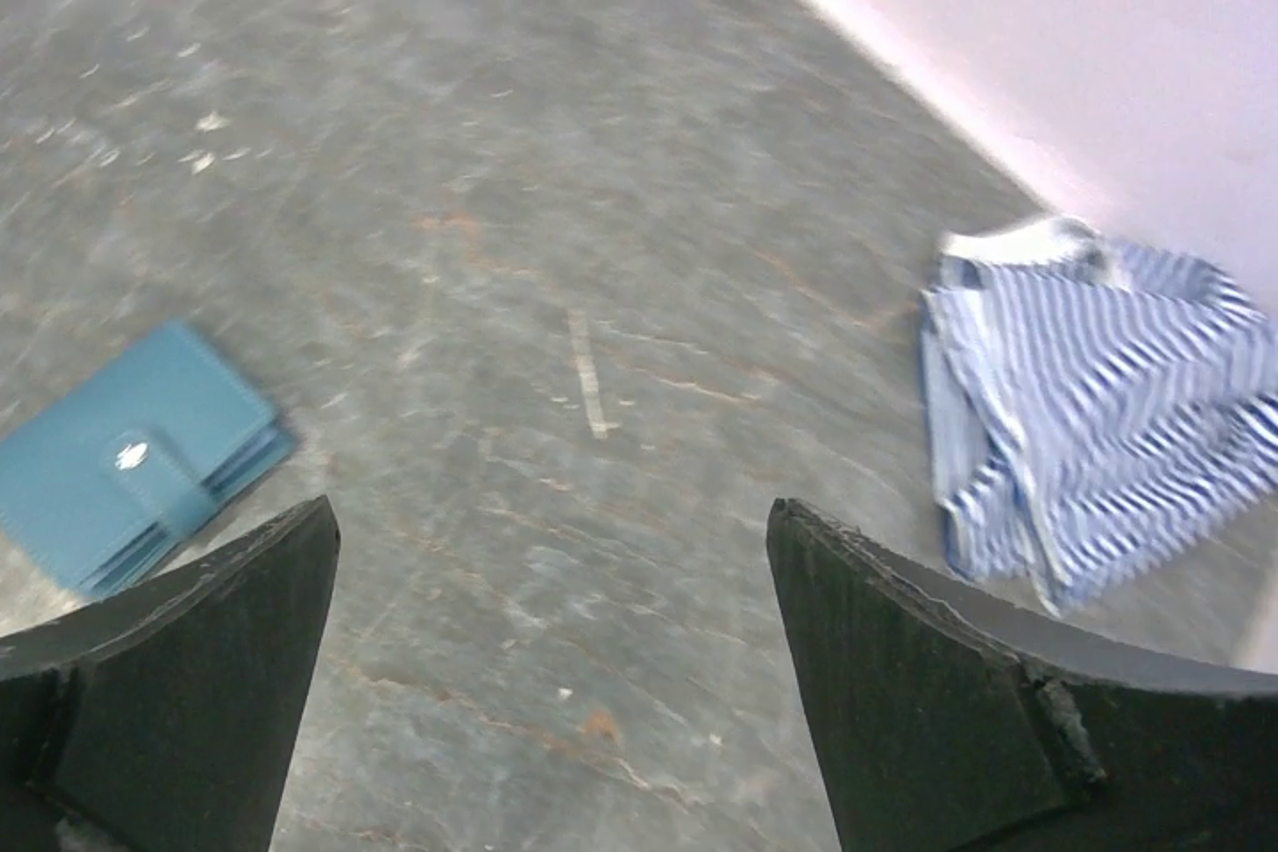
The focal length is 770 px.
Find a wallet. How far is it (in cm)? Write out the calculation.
Location: (110, 478)
Endpoints: (72, 392), (191, 533)
Size in pixels = √((191 − 72)² + (533 − 392)²) = 185 px
Real size ≈ 7.8 cm
Distance = focal length × real size ÷ size in pixels = 770 × 7.8 ÷ 185 = 32.5 cm
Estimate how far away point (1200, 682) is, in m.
0.062
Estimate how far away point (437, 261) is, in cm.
39.2
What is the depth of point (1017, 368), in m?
0.409
